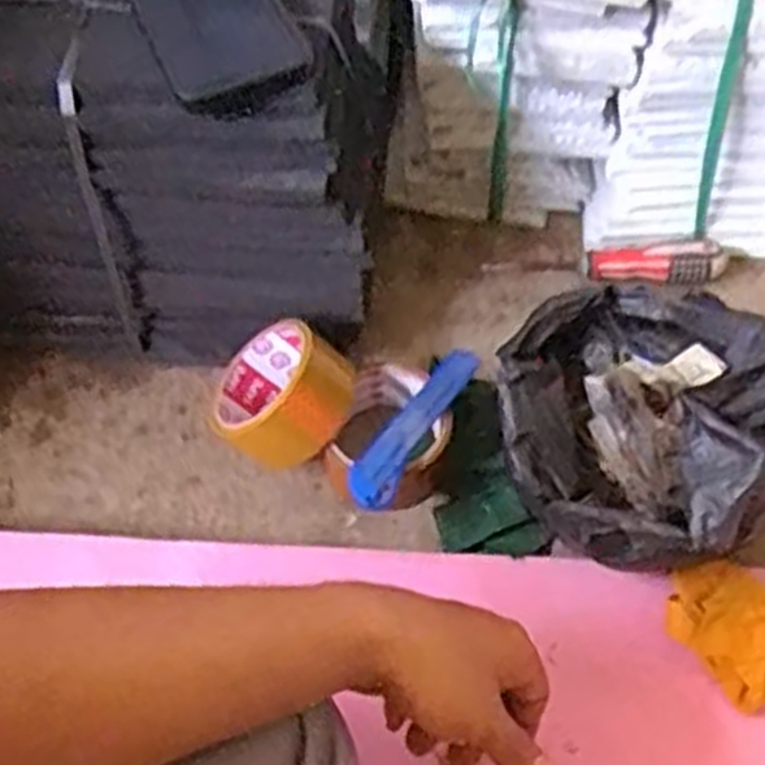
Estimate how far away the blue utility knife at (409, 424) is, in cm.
66.5
